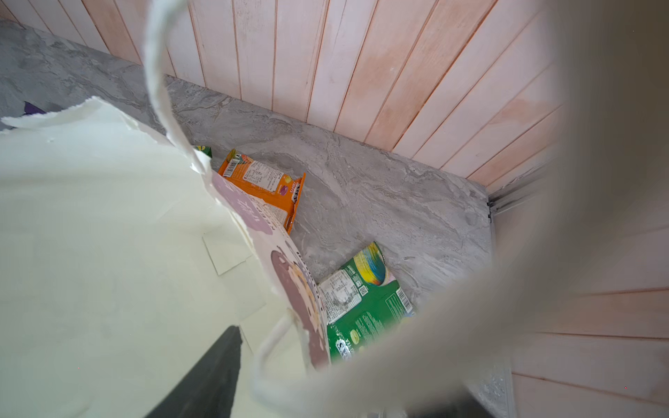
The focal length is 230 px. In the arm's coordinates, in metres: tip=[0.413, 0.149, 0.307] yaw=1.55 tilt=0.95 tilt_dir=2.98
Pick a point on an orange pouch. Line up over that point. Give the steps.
Orange pouch: pixel (263, 182)
Going straight down, the gripper lands at: (286, 336)
Gap right in the picture ≈ -0.058 m
Gap up in the picture ≈ 0.222 m
Picture right, in the arm's axes = (cos(yaw), sin(yaw)) = (cos(1.55), sin(1.55)) = (0.021, 1.000)
Picture up, in the arm's axes = (-sin(yaw), cos(yaw)) = (-1.000, 0.021)
Move = gap right × picture right + gap up × picture up = -0.058 × (0.021, 1.000) + 0.222 × (-1.000, 0.021) = (-0.223, -0.053) m
Target = tip + move = (0.413, 0.149) + (-0.223, -0.053) = (0.190, 0.096) m
Distance to move = √((-0.223)² + (-0.053)²) = 0.229 m
Lined up before the move (within 0.02 m)? 0.229 ≥ 0.02, so no
